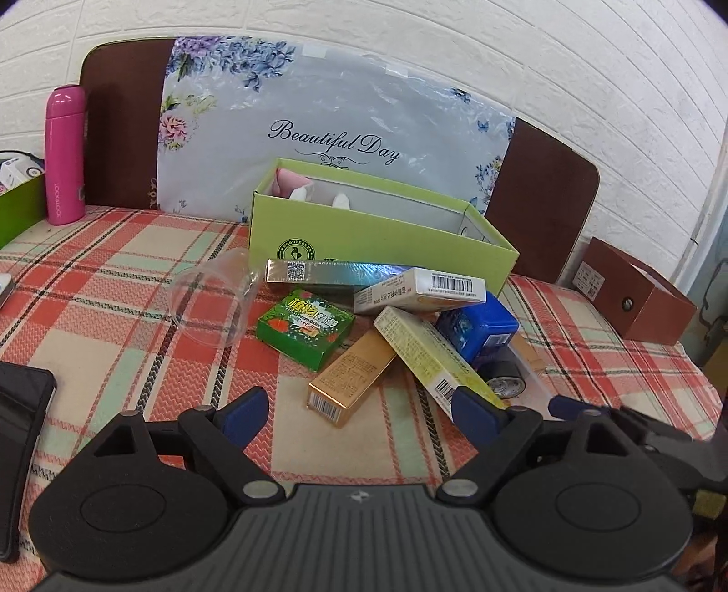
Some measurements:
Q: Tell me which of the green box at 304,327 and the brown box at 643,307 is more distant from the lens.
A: brown box
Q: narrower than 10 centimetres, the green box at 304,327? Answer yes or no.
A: Yes
